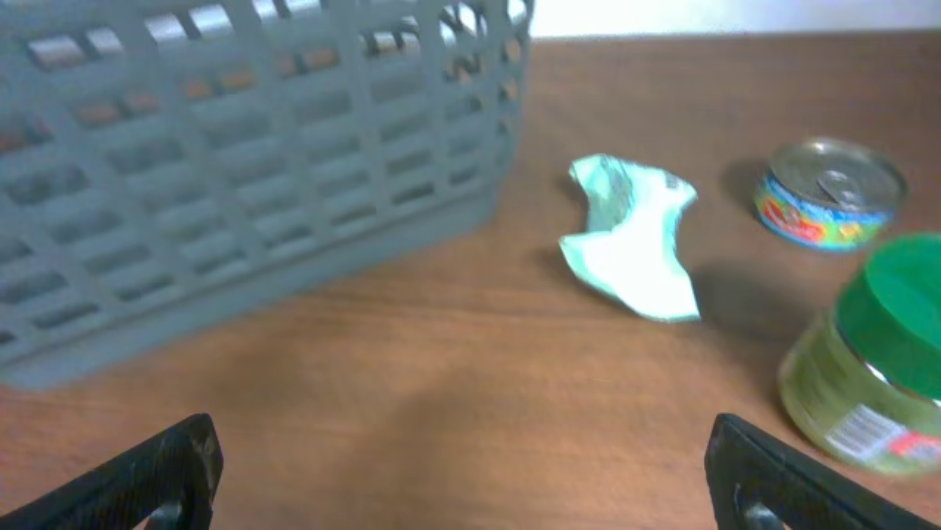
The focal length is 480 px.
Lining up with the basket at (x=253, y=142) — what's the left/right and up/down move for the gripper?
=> left by 0.095 m, up by 0.033 m
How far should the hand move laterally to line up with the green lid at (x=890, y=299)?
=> right by 0.152 m
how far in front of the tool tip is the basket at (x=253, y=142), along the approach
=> 0.141 m
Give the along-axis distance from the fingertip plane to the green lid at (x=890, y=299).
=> 0.078 m
